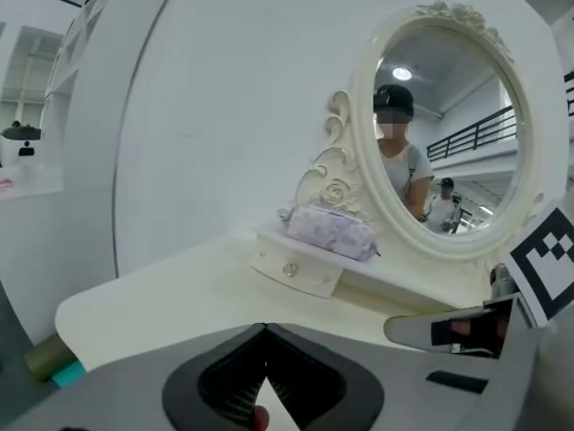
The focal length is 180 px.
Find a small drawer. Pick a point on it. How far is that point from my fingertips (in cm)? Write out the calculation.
Where the fingertips would meet: pixel (276, 319), depth ≈ 11.0 cm
Small drawer: pixel (299, 274), depth ≈ 31.9 cm
Ahead = object depth - fingertip depth = 31.9 - 11.0 = 20.9 cm
Right of the fingertips ≈ 5.6 cm
Down from the fingertips ≈ 1.6 cm
Straight-line distance = √(ahead² + right² + down²) = √(20.9² + 5.6² + 1.6²) = 21.7 cm
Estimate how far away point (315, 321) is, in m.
0.260
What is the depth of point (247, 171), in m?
0.462
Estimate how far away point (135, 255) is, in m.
0.755
